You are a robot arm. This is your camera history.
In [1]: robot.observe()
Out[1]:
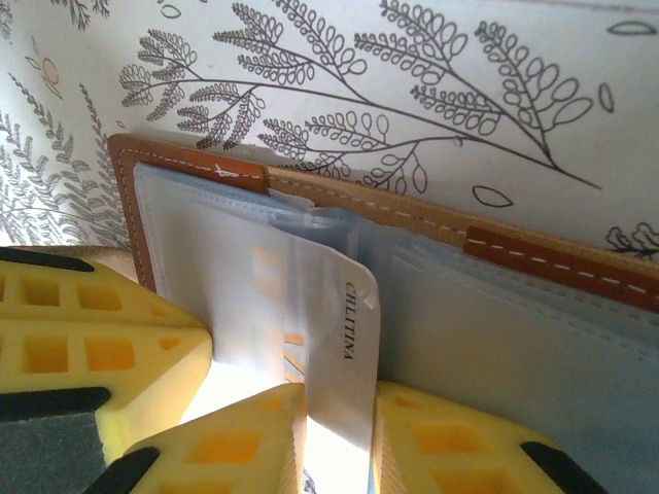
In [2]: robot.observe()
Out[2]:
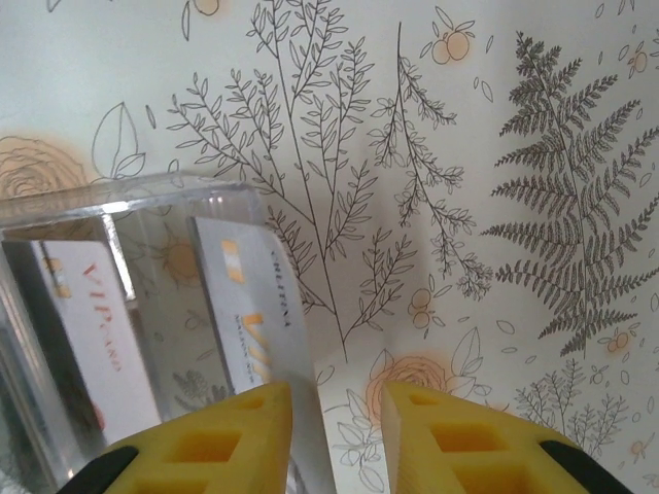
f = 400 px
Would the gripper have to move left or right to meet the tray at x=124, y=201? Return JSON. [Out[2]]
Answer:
{"answer": "left"}
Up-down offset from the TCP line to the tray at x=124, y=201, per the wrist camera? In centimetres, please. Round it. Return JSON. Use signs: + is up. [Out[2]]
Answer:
{"up_cm": 4}
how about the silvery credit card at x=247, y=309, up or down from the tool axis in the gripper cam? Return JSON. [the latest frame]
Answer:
{"answer": "up"}
